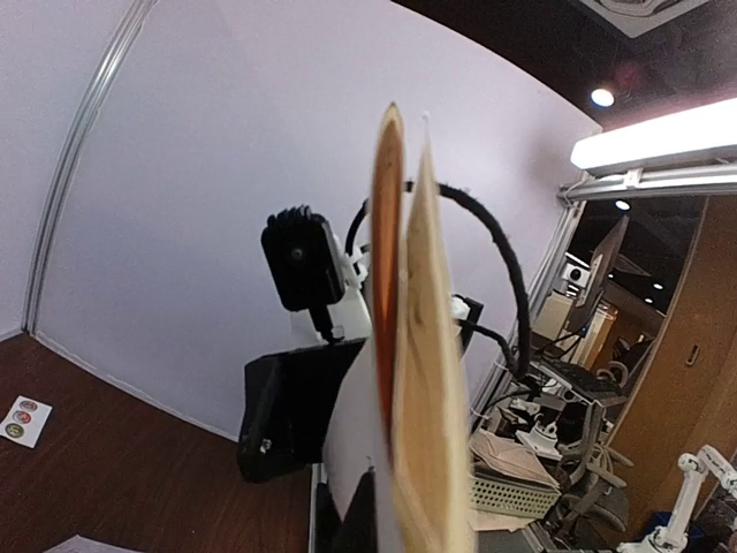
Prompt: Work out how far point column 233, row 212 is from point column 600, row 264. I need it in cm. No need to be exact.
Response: approx. 72cm

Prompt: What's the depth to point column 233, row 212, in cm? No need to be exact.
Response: approx. 68cm

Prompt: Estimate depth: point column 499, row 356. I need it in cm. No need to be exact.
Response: approx. 77cm

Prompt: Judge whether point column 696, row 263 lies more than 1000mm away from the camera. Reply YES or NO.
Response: YES

